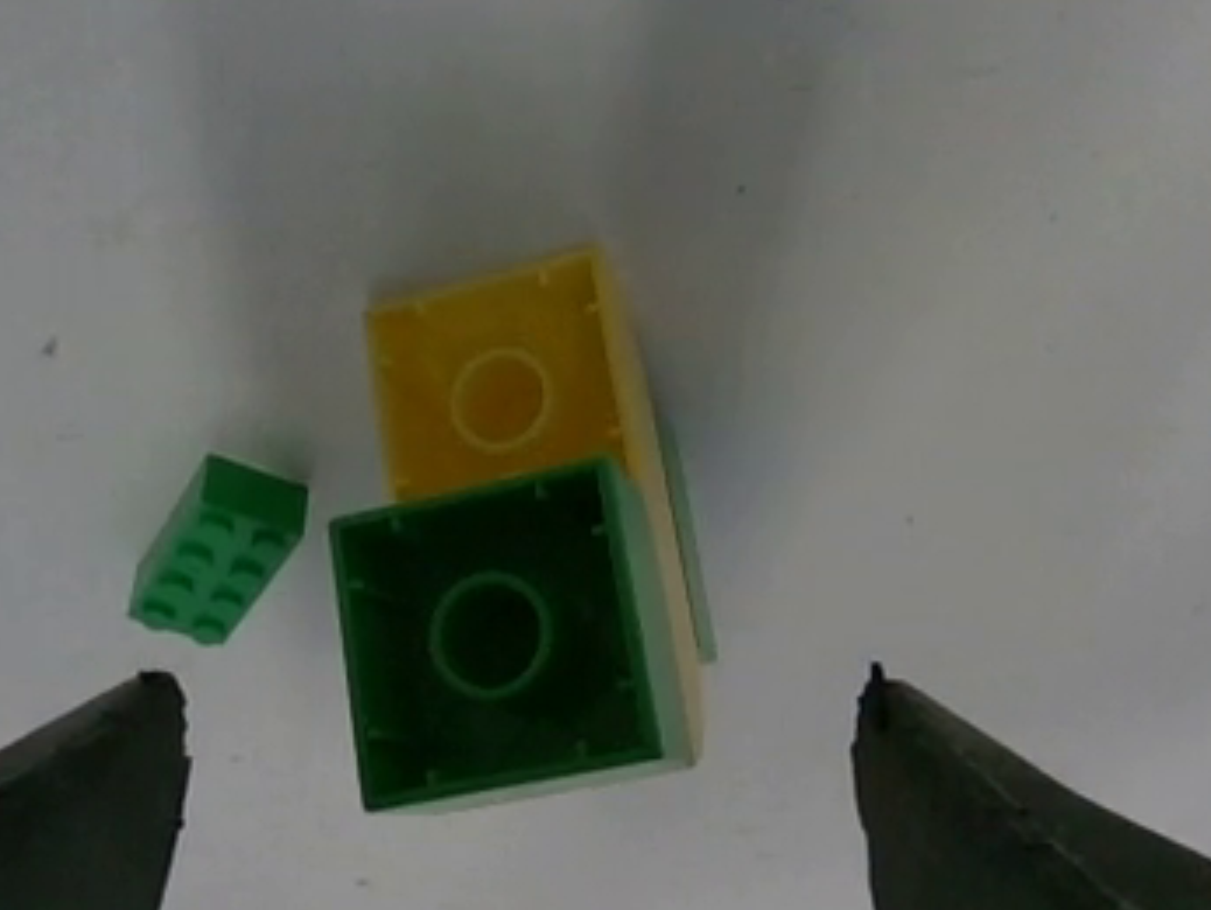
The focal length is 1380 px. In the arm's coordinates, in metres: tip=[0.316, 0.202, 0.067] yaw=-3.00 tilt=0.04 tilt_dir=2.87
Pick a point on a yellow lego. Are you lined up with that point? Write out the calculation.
Yellow lego: pixel (502, 379)
Going straight down, the gripper lands at: (514, 698)
Error right in the picture ≈ -0.001 m
Error up in the picture ≈ 0.010 m
Picture right, in the arm's axes = (cos(yaw), sin(yaw)) = (cos(-3.00), sin(-3.00)) = (-0.990, -0.141)
Picture up, in the arm's axes = (-sin(yaw), cos(yaw)) = (0.141, -0.990)
Move = error right × picture right + error up × picture up = -0.001 × (-0.990, -0.141) + 0.010 × (0.141, -0.990) = (0.002, -0.010) m
New position = tip + move = (0.316, 0.202) + (0.002, -0.010) = (0.318, 0.192) m
Distance to move = √(0.002² + (-0.010)²) = 0.010 m
Lined up (within 0.02 m)? 0.010 < 0.02, so yes
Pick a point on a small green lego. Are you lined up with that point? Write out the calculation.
Small green lego: pixel (218, 547)
Going straight down, the gripper lands at: (514, 698)
Error right in the picture ≈ -0.043 m
Error up in the picture ≈ -0.027 m, ignoring height (the point only appears above the landing spot because of the viewpoint)
Picture right, in the arm's axes = (cos(yaw), sin(yaw)) = (cos(-3.00), sin(-3.00)) = (-0.990, -0.141)
Picture up, in the arm's axes = (-sin(yaw), cos(yaw)) = (0.141, -0.990)
Move = error right × picture right + error up × picture up = -0.043 × (-0.990, -0.141) + (-0.027) × (0.141, -0.990) = (0.039, 0.033) m
New position = tip + move = (0.316, 0.202) + (0.039, 0.033) = (0.355, 0.235) m
Distance to move = √(0.039² + 0.033²) = 0.051 m
Lined up (within 0.02 m)? 0.051 ≥ 0.02, so no
